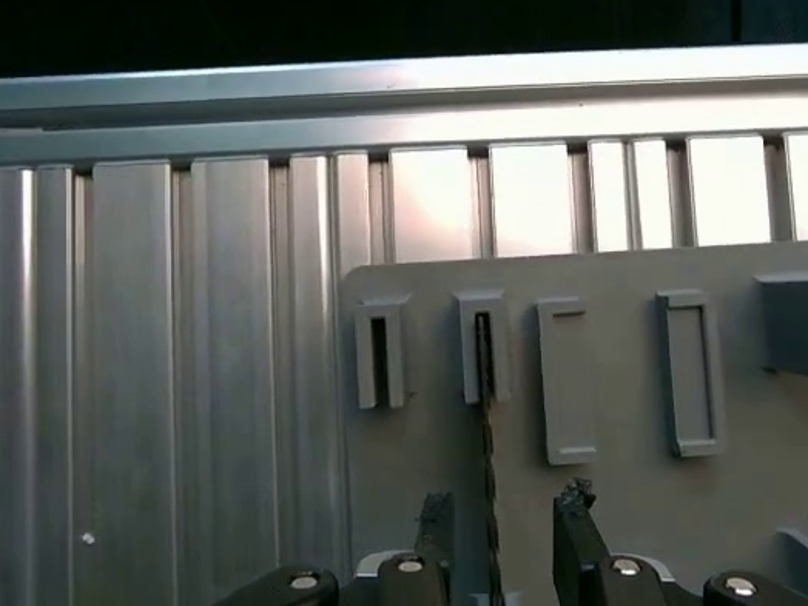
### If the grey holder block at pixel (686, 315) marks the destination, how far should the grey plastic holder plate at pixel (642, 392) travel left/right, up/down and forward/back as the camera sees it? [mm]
15 to the right, 30 up, 5 back

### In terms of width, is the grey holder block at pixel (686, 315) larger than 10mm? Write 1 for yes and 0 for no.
1

